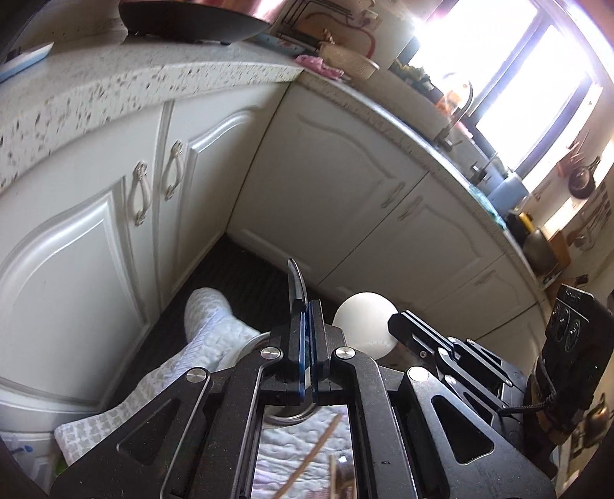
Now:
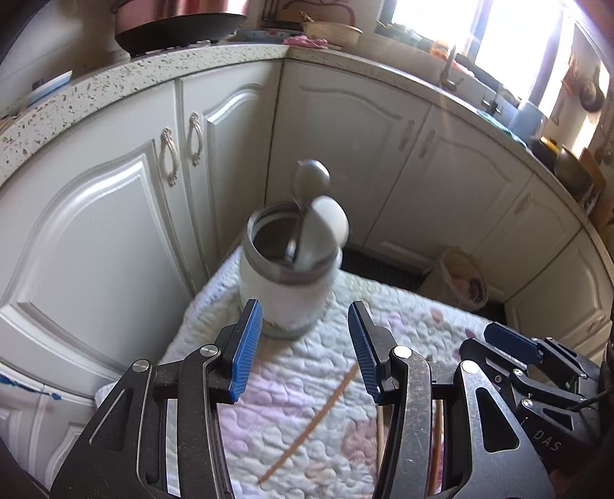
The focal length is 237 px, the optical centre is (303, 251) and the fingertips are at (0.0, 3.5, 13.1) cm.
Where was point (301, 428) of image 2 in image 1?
[268, 498]
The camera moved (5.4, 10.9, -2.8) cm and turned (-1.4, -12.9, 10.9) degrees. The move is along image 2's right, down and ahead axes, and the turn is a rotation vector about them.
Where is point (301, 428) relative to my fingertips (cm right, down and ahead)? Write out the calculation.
In image 1: (268, 498)
Lens distortion: too large to triangulate
Depth by eye ≈ 19.8 cm
Right of the camera ≈ -0.2 cm
Down from the camera ≈ 18.6 cm
From the fingertips = (right, down, depth) - fingertips = (-0.2, 18.6, 19.8) - (0.0, 3.5, 13.1) = (-0.2, 15.1, 6.7) cm
Would closing now pinch that exact spot? no
